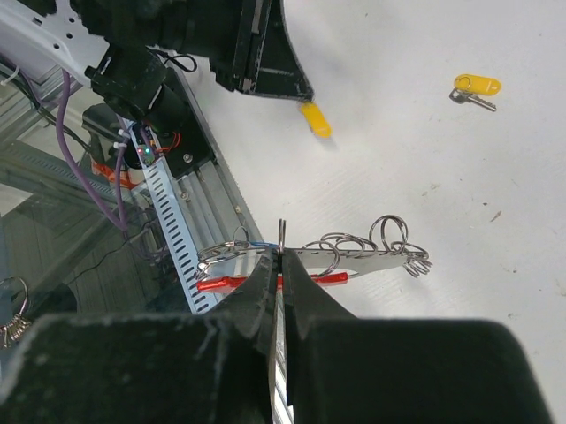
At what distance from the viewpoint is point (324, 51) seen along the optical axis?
1.566ft

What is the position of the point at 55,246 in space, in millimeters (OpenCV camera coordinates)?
(-528, 73, 786)

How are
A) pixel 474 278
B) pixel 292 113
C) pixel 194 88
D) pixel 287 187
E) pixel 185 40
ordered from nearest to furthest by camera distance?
pixel 185 40
pixel 474 278
pixel 287 187
pixel 292 113
pixel 194 88

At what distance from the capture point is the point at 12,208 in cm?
70.2

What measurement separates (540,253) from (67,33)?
1.791ft

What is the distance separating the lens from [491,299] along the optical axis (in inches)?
13.09

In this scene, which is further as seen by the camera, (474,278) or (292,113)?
(292,113)

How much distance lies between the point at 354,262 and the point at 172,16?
224mm

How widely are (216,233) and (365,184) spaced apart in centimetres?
20.3

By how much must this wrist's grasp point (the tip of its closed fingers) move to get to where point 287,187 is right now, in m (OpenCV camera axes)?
(0.006, -0.052, 0.289)

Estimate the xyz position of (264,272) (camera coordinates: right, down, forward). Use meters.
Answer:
(-0.006, 0.019, 0.111)

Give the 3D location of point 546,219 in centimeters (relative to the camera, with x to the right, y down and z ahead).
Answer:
(25.8, 0.5, 33.5)

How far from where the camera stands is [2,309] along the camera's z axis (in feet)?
1.809

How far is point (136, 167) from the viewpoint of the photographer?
0.555m

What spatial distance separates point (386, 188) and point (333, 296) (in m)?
0.137

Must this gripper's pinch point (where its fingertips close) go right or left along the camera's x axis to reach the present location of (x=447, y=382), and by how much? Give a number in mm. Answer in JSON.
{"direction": "right", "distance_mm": 16}

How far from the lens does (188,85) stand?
1.796ft

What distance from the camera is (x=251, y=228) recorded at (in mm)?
442

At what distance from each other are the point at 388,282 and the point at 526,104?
245 mm

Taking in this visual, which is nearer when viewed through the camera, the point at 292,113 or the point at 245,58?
the point at 245,58

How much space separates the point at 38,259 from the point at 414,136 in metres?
0.746

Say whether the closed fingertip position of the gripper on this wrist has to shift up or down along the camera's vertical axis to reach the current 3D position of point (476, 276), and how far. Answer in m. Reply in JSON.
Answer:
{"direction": "down", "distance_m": 0.045}

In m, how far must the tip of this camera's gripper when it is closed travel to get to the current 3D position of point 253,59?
0.206

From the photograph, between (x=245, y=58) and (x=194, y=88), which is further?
(x=194, y=88)

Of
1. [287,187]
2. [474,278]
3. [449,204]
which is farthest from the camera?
[287,187]

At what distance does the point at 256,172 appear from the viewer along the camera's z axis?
46.0 centimetres

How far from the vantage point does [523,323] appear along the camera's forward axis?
0.319 metres
